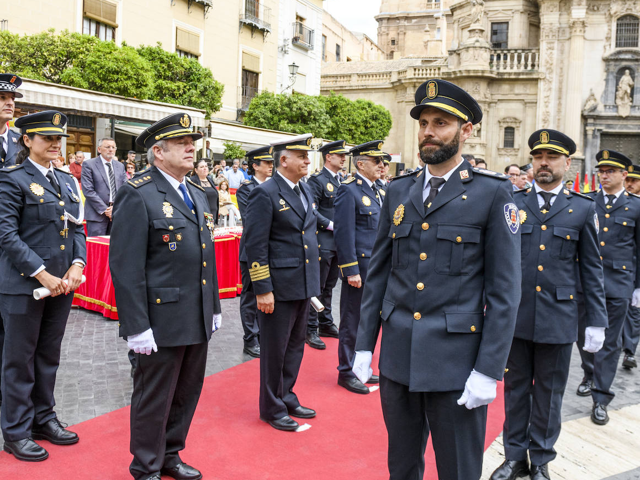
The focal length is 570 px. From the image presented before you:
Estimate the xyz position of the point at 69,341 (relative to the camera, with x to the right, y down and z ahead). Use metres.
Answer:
(-2.87, 1.17, 6.69)

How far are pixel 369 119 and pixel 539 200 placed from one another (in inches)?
1328

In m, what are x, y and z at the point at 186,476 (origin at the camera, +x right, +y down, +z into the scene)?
(-0.86, 1.53, 3.72)

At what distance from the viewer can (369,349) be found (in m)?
3.01

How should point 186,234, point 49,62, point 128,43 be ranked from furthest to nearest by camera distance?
point 128,43
point 49,62
point 186,234

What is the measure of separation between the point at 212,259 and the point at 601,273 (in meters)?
2.72

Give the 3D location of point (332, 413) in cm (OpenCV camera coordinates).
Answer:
(11, 151, 497)

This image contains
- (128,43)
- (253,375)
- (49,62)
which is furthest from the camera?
(128,43)

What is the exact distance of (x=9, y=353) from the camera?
3995mm

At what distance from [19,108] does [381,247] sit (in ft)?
45.7

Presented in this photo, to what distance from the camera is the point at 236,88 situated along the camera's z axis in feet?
98.9

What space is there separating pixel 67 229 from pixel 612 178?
494 cm

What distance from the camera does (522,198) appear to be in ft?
13.7

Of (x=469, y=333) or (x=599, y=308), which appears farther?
(x=599, y=308)

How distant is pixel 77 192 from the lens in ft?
14.8

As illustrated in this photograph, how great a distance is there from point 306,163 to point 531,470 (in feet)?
9.46

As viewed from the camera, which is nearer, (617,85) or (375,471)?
(375,471)

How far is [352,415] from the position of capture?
16.2 feet

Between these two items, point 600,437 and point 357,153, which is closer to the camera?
point 600,437

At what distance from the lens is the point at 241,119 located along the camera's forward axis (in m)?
30.3

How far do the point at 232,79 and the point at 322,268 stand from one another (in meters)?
24.6

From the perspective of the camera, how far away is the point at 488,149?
122 feet

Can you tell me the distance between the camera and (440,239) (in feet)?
8.95
